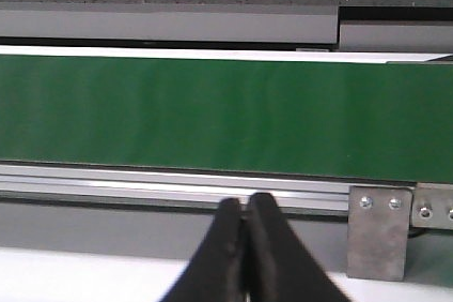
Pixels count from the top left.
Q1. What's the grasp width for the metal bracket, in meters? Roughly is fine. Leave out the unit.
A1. 0.03

